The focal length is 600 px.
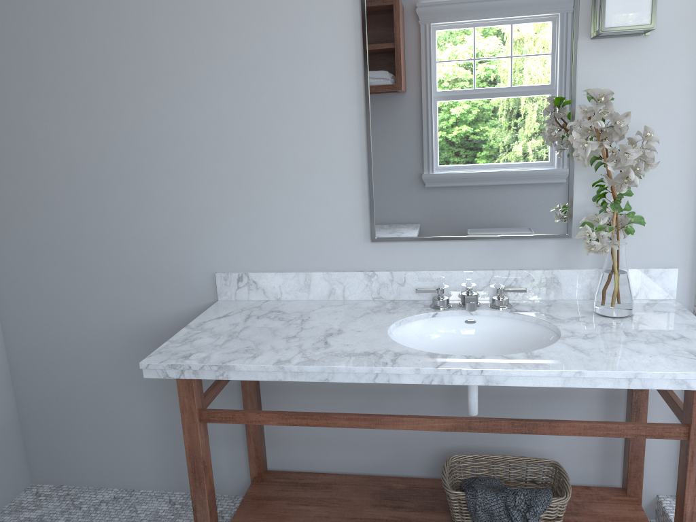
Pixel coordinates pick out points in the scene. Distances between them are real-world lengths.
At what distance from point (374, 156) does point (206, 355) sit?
0.89m

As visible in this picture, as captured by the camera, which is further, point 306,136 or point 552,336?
point 306,136

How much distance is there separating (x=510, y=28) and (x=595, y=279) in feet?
2.93

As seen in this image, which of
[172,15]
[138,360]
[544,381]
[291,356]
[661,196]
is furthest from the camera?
[138,360]

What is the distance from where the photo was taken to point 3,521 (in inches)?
97.7

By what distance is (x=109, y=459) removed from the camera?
8.66ft

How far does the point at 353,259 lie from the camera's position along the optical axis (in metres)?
2.24

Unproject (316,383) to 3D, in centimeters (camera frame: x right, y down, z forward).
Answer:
(-13, 48, 239)

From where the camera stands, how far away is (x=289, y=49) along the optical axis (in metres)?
2.10

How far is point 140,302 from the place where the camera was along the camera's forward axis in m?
2.43

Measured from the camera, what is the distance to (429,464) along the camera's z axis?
93.9 inches

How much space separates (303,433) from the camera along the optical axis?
96.4 inches

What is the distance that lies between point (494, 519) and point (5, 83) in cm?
234

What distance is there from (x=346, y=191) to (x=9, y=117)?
135 centimetres

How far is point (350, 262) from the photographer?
7.38 feet

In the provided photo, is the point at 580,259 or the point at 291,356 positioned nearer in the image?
the point at 291,356

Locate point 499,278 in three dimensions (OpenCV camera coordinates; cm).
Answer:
(54, 6, 215)

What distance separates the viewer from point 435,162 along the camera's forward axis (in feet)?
6.84

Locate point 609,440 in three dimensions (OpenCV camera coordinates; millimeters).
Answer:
(971, 665, 2239)

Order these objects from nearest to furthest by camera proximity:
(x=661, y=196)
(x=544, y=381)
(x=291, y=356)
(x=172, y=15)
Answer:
(x=544, y=381) < (x=291, y=356) < (x=661, y=196) < (x=172, y=15)

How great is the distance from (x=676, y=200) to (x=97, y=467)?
8.37 feet

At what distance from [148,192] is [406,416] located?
1.31 metres
